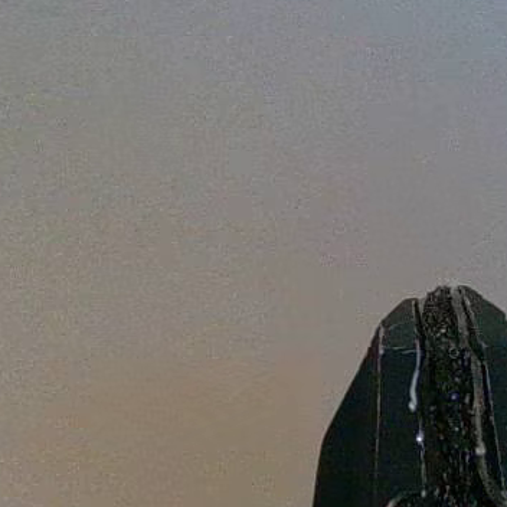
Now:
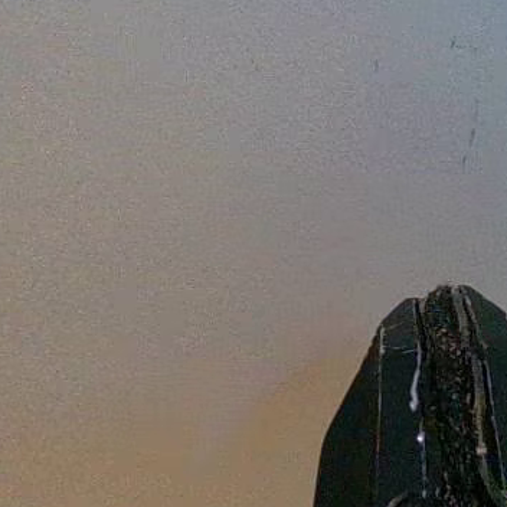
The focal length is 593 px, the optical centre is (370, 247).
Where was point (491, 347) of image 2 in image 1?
on the gripper
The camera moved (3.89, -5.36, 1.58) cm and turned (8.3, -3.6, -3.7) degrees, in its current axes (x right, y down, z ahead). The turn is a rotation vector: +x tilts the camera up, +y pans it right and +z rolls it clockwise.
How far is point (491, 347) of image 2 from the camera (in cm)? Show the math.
In image 1: it moves with the camera, so can't triangulate
Depth ≈ 8.2 cm
